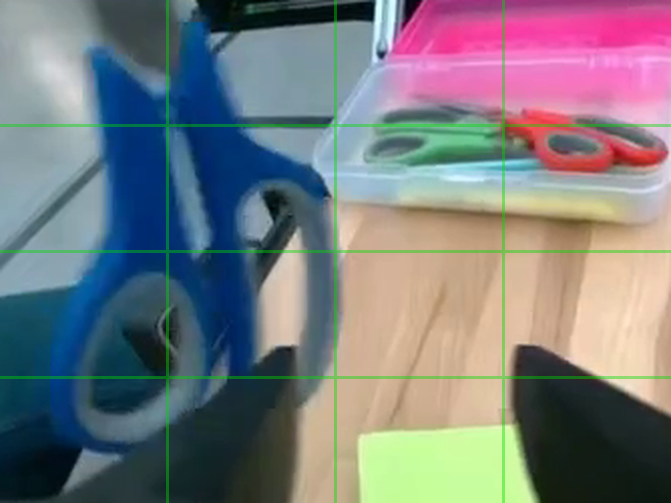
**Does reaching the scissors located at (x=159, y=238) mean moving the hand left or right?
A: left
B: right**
A

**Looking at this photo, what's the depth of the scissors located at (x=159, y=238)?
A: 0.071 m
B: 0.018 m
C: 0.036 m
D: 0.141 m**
D

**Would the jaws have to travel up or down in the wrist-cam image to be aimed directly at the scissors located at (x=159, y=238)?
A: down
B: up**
B

